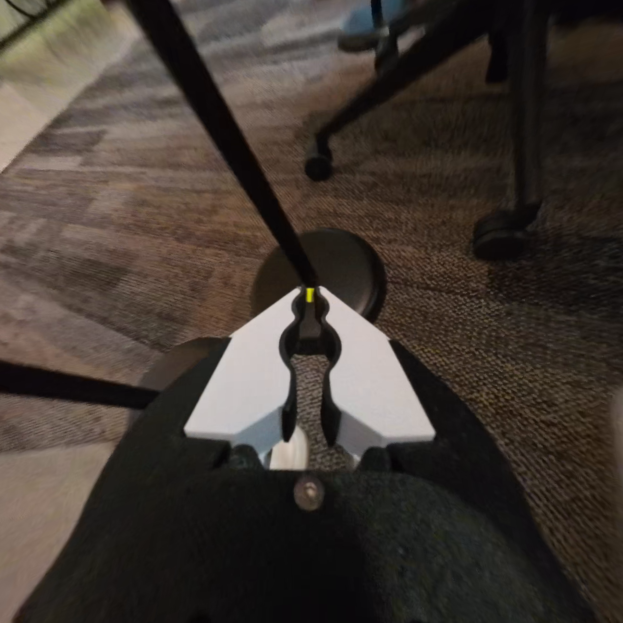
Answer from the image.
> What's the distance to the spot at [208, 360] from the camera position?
about 85 millimeters
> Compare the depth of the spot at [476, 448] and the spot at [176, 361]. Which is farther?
the spot at [176, 361]
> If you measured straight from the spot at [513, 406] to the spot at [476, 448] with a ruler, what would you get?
about 339 millimeters
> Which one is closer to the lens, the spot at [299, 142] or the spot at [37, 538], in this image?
the spot at [37, 538]
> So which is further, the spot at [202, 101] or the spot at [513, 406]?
the spot at [513, 406]
